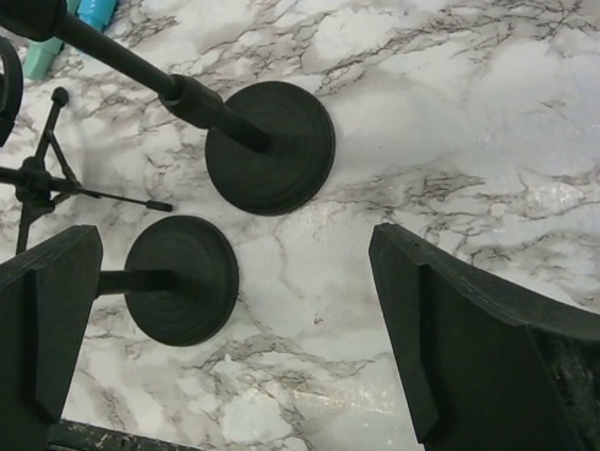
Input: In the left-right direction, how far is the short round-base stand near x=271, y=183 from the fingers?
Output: The lateral move that lines the hand up with the short round-base stand near x=271, y=183 is 2.1cm to the right.
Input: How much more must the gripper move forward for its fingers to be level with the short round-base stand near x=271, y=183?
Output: The axial distance from the jaws to the short round-base stand near x=271, y=183 is 15.9cm.
